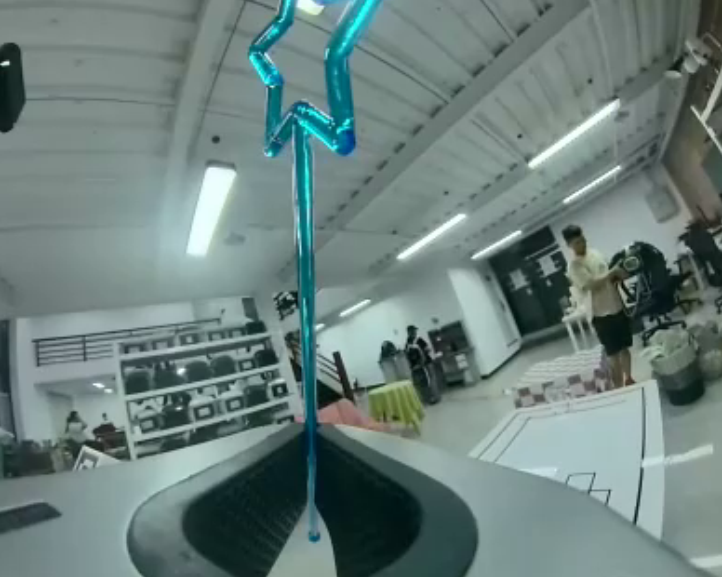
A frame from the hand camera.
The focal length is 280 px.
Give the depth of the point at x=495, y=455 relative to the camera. around 83 cm
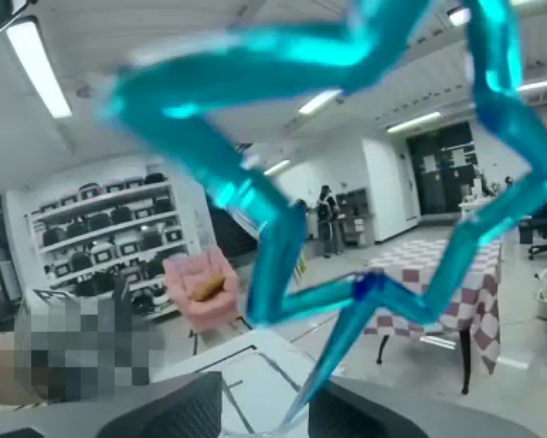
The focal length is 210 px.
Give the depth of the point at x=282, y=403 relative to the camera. around 19 cm
